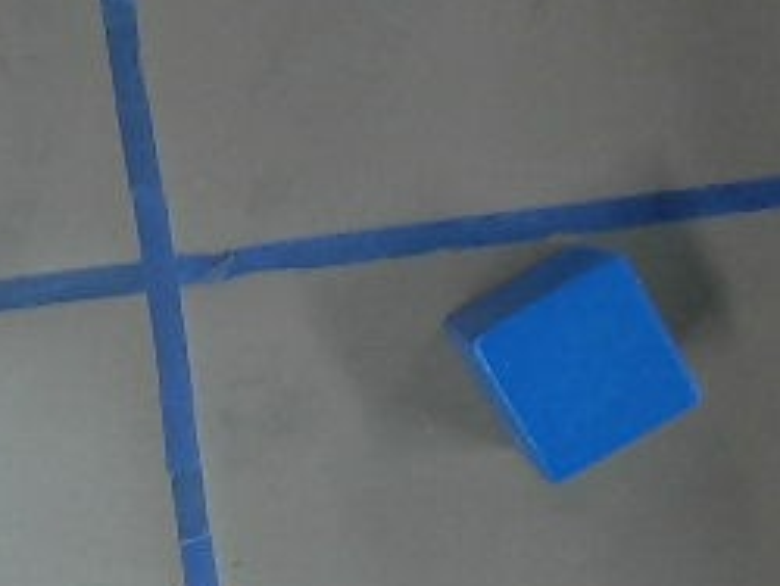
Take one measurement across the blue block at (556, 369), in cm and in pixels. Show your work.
Physical span ≈ 5.1 cm
Endpoints: (496, 405), (655, 313)
Span in the image = √((655 - 496)² + (405 - 313)²) = 184 px
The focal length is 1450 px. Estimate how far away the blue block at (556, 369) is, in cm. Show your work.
Distance from the camera = focal length · physical span / span in the image = 1450 · 5.1 / 184 = 40.2 cm
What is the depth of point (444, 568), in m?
0.460
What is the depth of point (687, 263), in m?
0.450
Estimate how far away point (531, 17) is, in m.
0.436
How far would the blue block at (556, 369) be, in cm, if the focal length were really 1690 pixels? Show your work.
Distance from the camera = focal length · physical span / span in the image = 1690 · 5.1 / 184 = 46.8 cm
